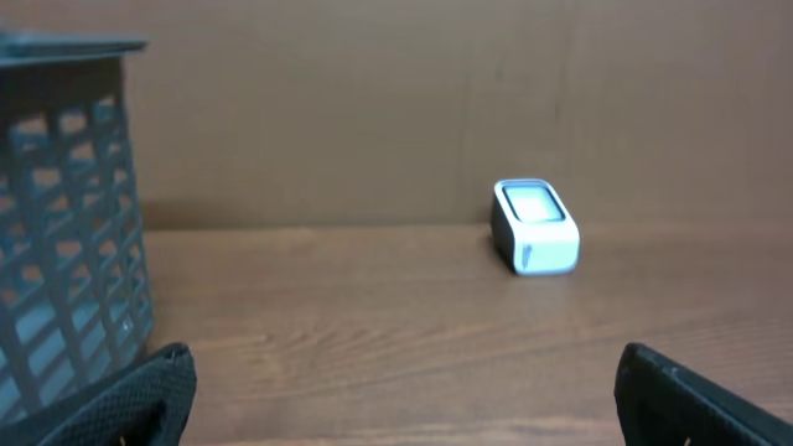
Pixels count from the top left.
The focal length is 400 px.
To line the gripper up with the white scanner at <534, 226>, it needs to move 17.1 centimetres right.
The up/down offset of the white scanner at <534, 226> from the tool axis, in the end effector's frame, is 15.3 centimetres down.
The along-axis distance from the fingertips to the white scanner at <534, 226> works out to 38.5 centimetres.
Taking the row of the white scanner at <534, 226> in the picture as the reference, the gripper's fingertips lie below it.
